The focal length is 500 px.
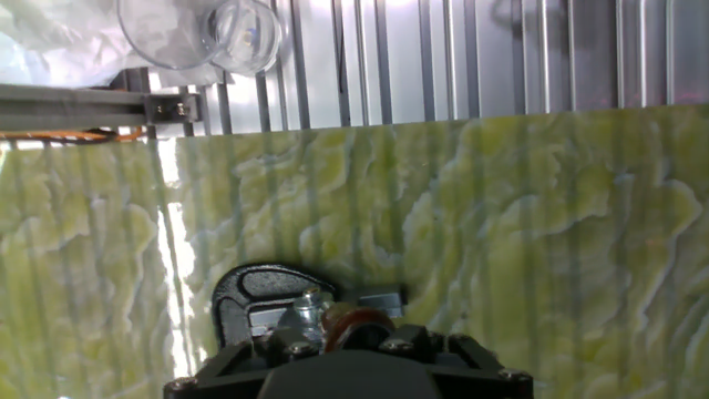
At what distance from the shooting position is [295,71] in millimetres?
480

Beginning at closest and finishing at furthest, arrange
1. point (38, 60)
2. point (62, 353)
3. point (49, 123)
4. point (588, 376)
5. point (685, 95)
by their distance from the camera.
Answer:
point (49, 123)
point (685, 95)
point (588, 376)
point (38, 60)
point (62, 353)

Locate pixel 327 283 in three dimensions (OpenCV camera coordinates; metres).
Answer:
(-0.030, 0.086, 0.486)

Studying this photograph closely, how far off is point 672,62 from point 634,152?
0.266ft

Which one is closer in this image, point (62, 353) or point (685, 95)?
point (685, 95)

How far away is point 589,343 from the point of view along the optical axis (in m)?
0.469

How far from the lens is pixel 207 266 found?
0.521 m

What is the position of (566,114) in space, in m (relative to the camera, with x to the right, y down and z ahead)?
(0.186, -0.071, 0.447)

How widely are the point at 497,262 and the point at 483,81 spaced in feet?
0.552

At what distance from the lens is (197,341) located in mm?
535

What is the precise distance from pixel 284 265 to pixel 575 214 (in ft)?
0.911

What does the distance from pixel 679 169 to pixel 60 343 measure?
653 mm

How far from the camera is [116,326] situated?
1.797 ft

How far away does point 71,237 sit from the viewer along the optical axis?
0.541 metres

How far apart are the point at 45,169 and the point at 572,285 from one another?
1.789 feet

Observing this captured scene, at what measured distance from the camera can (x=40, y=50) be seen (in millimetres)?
473

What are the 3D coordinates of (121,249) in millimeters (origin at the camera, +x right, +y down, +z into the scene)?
(-251, 58, 534)

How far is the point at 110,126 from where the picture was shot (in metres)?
0.423

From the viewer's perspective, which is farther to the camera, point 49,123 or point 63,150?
point 63,150

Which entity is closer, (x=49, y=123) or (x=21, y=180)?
(x=49, y=123)

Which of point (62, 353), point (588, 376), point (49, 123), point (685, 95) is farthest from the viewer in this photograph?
point (62, 353)

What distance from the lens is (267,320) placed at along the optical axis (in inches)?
19.41

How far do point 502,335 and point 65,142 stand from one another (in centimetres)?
48.5
